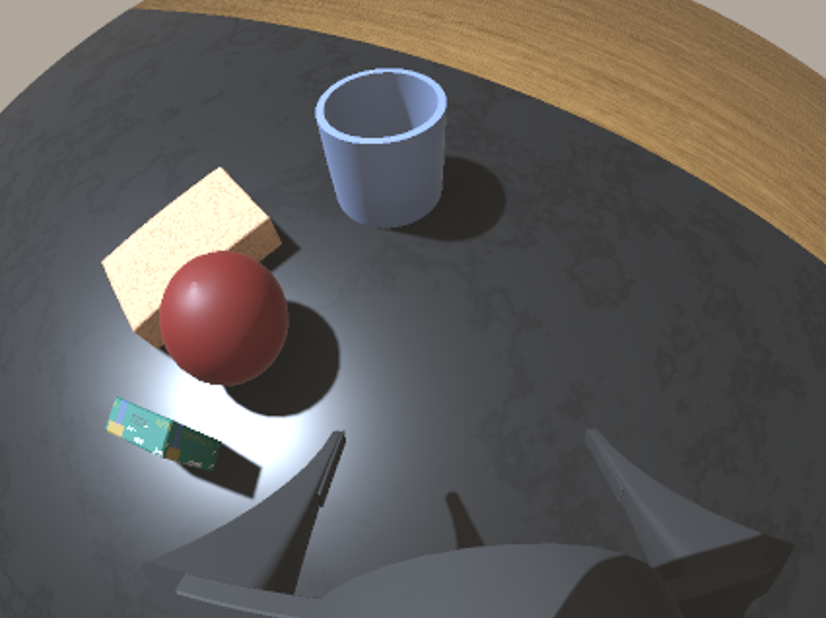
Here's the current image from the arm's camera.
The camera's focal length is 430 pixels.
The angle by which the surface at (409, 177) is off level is 89 degrees.
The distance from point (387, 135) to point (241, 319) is 0.174 m.
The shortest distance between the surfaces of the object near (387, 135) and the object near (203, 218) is 0.046 m.
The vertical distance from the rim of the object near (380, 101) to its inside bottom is 0.070 m.
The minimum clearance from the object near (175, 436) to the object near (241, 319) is 0.024 m.
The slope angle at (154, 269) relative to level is 0 degrees.
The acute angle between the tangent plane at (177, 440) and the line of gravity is 1 degree.
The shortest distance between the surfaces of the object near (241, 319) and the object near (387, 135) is 0.069 m.
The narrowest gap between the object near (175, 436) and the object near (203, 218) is 0.048 m.
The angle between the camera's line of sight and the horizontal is 63 degrees.
